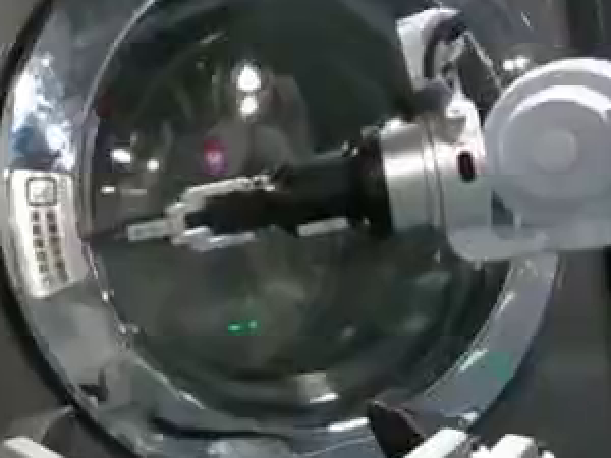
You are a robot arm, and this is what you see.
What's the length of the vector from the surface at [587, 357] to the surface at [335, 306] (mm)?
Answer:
roughly 272 mm
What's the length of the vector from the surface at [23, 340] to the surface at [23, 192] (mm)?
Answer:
roughly 126 mm
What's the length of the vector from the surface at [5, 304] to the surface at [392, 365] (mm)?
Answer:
roughly 360 mm
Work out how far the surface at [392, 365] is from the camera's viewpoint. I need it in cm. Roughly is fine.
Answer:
roughly 65 cm
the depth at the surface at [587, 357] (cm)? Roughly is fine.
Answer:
roughly 74 cm
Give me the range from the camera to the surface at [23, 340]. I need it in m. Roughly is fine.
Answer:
roughly 0.54 m
